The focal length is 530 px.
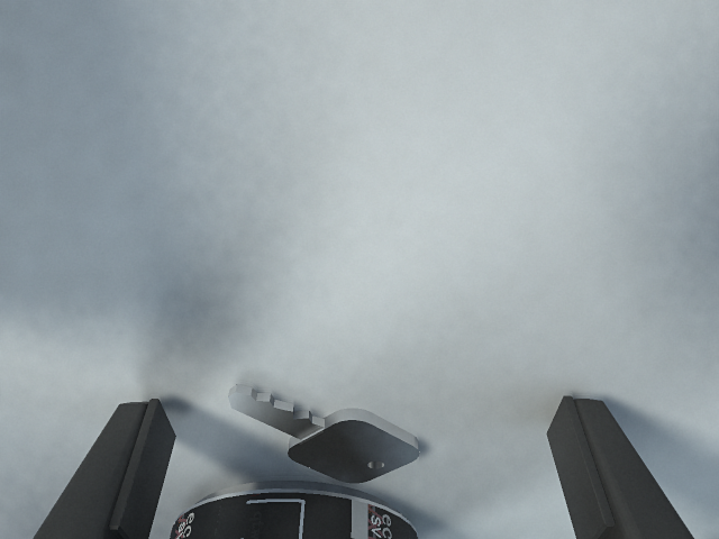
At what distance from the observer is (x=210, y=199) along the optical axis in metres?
0.078

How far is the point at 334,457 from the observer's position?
5.01 inches

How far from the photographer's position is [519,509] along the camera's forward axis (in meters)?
0.155

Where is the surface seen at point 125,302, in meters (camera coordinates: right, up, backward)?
(-0.041, -0.006, -0.094)

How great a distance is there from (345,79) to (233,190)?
0.023 meters

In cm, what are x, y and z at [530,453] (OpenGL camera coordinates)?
(4.2, -4.5, -13.2)

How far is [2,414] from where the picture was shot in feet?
0.395

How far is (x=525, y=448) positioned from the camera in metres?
0.130

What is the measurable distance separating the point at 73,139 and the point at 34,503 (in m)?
0.131

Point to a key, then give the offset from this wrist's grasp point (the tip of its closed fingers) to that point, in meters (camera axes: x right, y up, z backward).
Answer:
(333, 437), offset (-0.006, -0.006, -0.005)

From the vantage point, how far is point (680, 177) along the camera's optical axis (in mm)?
75

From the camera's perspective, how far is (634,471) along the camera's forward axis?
97 millimetres

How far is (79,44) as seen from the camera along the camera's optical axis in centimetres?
6.3
